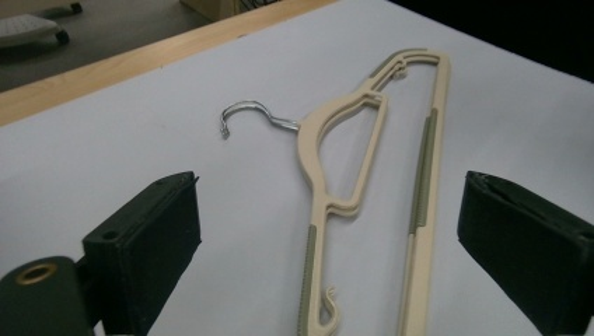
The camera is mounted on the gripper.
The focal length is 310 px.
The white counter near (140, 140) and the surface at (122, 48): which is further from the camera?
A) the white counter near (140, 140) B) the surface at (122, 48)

B

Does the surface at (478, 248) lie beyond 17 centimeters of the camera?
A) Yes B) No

B

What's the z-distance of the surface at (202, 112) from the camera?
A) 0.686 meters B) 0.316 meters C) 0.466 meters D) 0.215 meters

B

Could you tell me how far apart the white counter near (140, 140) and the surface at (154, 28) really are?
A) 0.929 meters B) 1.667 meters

B

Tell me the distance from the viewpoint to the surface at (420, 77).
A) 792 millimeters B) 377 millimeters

B

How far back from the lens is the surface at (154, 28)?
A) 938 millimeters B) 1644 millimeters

B

